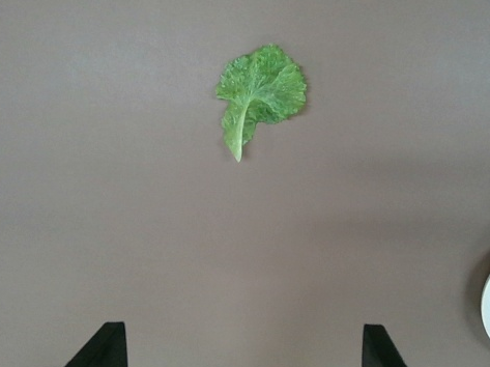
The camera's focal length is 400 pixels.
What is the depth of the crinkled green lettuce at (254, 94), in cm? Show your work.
Real span ≈ 13.8 cm
Edges: (222, 121), (293, 62)
Span in the image = √((293 − 222)² + (121 − 62)²) = 92 px
Depth = focal length × real span ÷ span in the image = 400 × 13.8 ÷ 92 = 60.0 cm
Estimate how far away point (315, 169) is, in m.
0.63
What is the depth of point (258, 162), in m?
0.63
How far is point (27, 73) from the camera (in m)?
0.61
